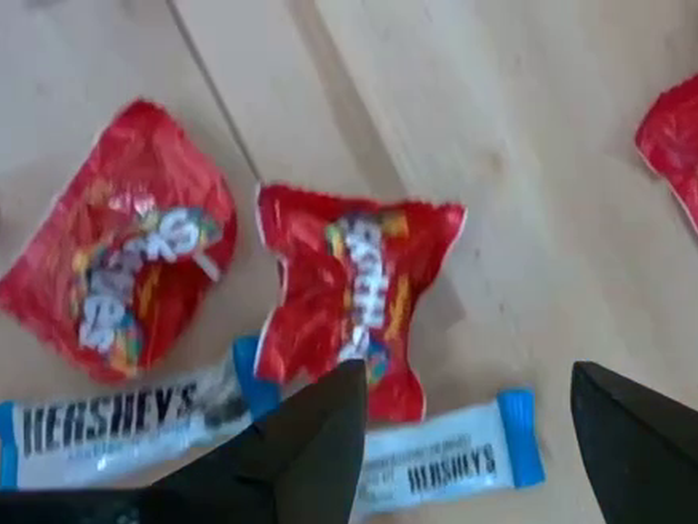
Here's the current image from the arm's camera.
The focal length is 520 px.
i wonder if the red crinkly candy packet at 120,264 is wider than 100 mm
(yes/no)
No.
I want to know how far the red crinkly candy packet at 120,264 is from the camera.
153 mm.
